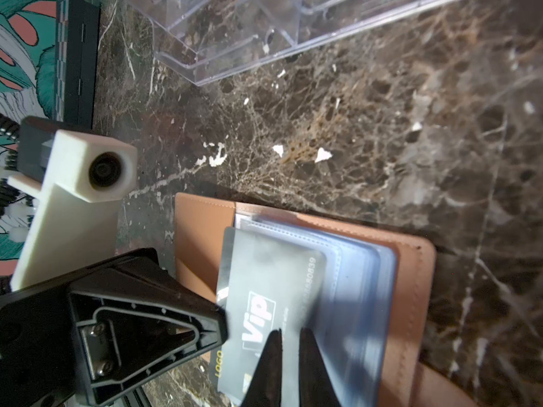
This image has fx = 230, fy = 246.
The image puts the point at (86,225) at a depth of 5.5 inches.
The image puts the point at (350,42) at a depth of 3.8 inches.
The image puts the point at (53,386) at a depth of 4.8 inches.
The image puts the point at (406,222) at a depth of 3.2 inches.
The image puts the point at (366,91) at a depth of 3.6 inches.
